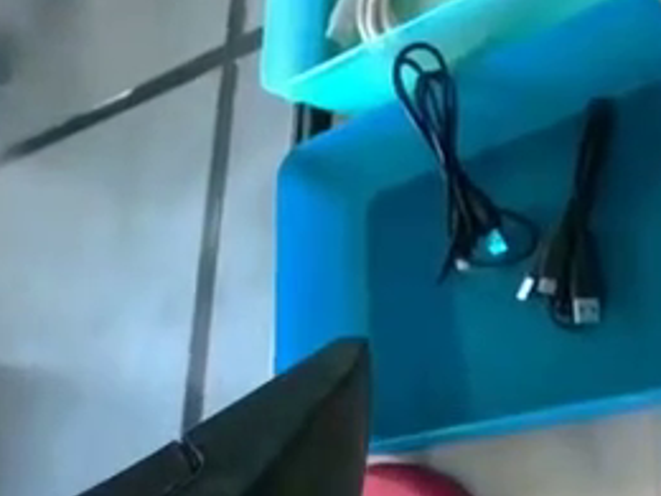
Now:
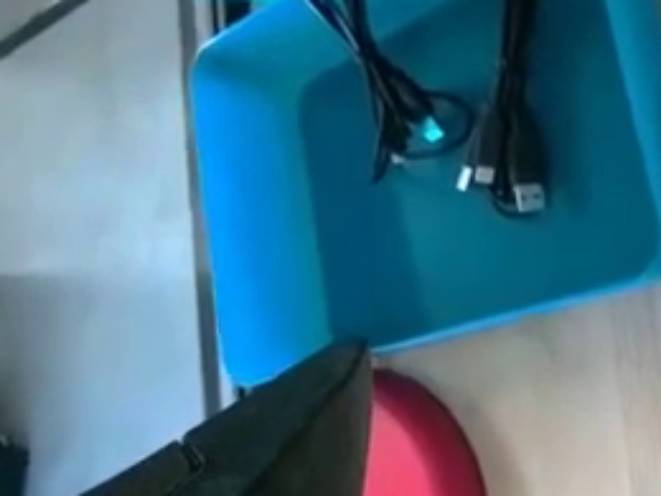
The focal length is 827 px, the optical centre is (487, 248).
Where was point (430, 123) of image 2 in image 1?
[496, 237]
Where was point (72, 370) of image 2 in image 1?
[39, 467]
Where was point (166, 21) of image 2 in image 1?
[201, 138]
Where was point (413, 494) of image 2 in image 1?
out of view
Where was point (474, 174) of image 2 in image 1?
[536, 284]
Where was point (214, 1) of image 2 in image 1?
[301, 110]
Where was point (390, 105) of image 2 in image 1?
[464, 215]
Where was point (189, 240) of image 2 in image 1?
[186, 347]
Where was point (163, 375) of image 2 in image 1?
hidden
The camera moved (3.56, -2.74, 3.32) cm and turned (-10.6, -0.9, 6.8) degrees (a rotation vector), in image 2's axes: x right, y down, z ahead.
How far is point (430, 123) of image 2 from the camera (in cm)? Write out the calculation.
Same point in image 1: (496, 237)
Lens distortion: small
Corrected for the turn = (496, 237) rotated by (10.6, 0.9, -6.8) degrees = (499, 80)
Shift in x = 499 - 430 = 69 px
Pixels from centre = 499 - 487 = 12 px
Depth = (focal length × move right - pixels from centre × move ahead) / shift = (827 × 3.56 - 12 × 3.32) / 69 = (2944.12 - 39.84) / 69 = 2904.28 / 69 = 42.1 cm
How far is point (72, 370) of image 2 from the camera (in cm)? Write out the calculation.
Same point in image 1: (39, 467)
Lens distortion: small
Corrected for the turn = (39, 467) rotated by (10.6, 0.9, -6.8) degrees = (90, 356)
Shift in x = 90 - 72 = 18 px
Pixels from centre = 90 - 487 = -397 px
Depth = (focal length × move right - pixels from centre × move ahead) / shift = (827 × 3.56 - (-397) × 3.32) / 18 = (2944.12 - (-1318.04)) / 18 = 4262.16 / 18 = 236.8 cm
